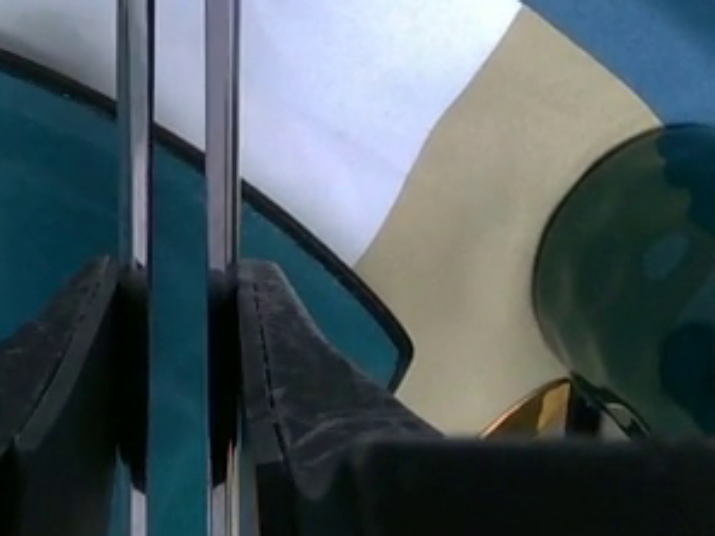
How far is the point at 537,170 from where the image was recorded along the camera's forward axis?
0.867 feet

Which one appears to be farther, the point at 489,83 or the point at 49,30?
the point at 489,83

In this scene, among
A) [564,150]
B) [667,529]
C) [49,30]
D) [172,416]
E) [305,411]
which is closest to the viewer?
[667,529]

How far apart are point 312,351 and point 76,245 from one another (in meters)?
0.129

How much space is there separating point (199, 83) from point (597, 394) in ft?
0.443

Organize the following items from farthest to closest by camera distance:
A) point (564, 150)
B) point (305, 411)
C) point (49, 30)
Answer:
point (564, 150)
point (49, 30)
point (305, 411)

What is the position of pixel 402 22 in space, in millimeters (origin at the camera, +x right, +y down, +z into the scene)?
(11, -60, 232)

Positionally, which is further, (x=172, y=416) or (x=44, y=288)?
(x=172, y=416)

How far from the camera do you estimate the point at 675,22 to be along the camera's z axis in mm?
256

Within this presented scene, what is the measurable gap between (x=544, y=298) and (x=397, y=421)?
0.631 feet

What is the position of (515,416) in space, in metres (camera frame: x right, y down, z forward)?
(0.046, 0.044, 0.301)

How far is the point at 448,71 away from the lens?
0.794 feet

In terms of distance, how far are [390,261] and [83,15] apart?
0.343 feet

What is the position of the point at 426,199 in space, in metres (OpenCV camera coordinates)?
(0.018, -0.019, 0.255)

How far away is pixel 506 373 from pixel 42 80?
0.163 m

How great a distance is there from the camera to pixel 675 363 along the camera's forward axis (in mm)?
223

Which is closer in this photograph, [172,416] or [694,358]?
[694,358]

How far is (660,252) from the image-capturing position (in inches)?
9.29

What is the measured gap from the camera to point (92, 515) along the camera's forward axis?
0.394 feet

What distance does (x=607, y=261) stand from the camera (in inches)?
9.80

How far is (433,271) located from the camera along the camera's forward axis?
0.874ft

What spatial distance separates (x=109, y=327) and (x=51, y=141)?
9.0cm

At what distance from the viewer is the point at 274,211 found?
0.747 ft
